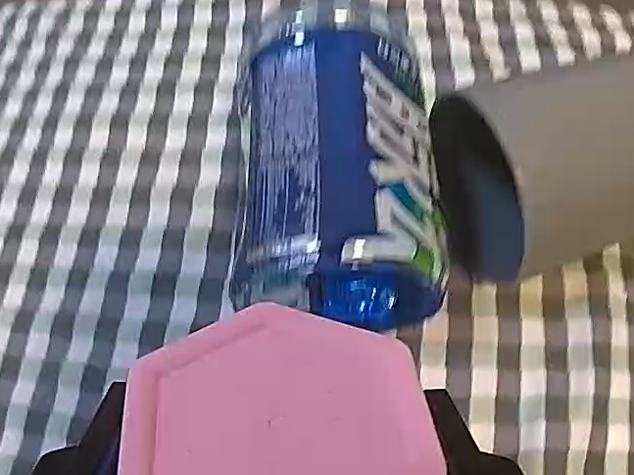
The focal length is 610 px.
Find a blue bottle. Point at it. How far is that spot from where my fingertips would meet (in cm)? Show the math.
Where the fingertips would meet: pixel (285, 410), depth ~ 12.9 cm
Blue bottle: pixel (342, 223), depth ~ 16.4 cm
Ahead = object depth - fingertip depth = 16.4 - 12.9 = 3.5 cm
Right of the fingertips ~ 1.6 cm
Down from the fingertips ~ -4.2 cm
Total distance = sqrt(ahead**2 + right**2 + down**2) = sqrt(3.5**2 + 1.6**2 + (-4.2)**2) = 5.7 cm
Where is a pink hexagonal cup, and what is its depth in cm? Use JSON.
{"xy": [282, 462], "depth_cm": 8.3}
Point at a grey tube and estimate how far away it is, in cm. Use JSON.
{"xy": [555, 166], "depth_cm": 17.1}
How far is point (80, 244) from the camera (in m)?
0.248
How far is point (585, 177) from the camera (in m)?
0.174
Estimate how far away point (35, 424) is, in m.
0.211
